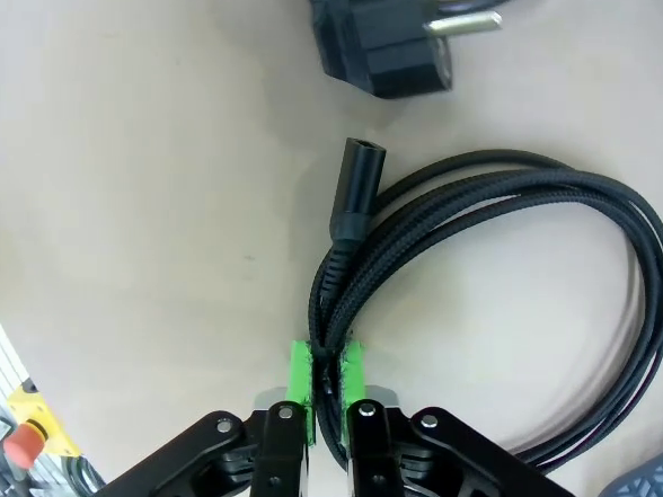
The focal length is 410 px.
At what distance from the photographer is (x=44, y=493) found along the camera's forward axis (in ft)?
1.357

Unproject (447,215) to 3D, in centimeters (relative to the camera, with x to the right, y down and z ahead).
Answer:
(3.8, -1.1, 12.9)

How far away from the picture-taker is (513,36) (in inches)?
4.80

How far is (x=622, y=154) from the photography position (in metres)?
0.132

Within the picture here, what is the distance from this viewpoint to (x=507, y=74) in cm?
12.7

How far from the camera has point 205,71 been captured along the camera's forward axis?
0.130m

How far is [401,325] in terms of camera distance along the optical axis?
0.157m

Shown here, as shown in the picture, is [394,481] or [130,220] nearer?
[394,481]

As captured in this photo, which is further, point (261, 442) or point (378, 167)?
point (378, 167)

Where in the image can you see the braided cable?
[512,201]

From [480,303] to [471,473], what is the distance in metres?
0.081

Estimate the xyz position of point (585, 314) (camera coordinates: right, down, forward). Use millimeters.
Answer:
(112, 29, 154)

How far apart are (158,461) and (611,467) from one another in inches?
10.09

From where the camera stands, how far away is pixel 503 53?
0.408 feet

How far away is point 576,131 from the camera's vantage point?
0.131 meters

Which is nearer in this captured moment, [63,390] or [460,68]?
[460,68]

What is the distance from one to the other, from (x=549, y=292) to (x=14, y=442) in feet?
1.454

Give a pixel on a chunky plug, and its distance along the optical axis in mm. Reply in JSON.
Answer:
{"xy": [388, 43], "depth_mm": 100}

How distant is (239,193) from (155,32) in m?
0.070
